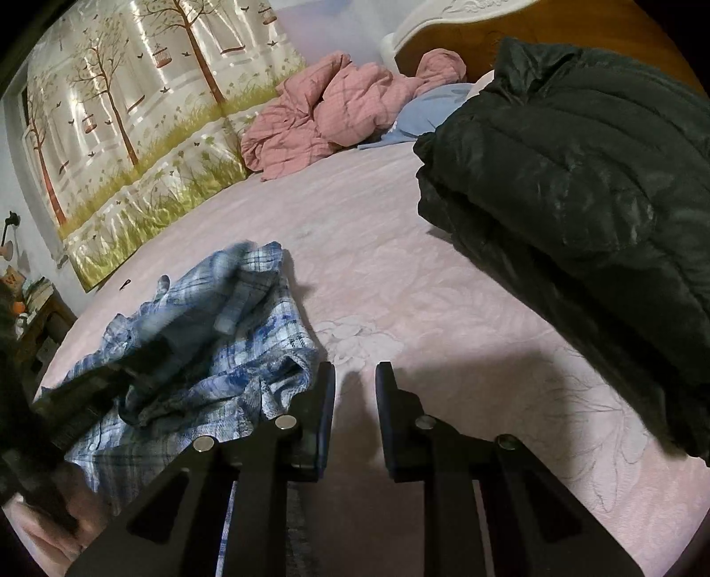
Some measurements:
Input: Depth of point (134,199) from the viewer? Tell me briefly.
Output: Looks like 94.1 cm.
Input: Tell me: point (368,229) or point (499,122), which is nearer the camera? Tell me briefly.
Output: It looks like point (499,122) is nearer.
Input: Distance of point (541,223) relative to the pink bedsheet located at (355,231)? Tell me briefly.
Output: Approximately 21.8 cm.
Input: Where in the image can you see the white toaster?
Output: I don't see the white toaster anywhere in the frame.
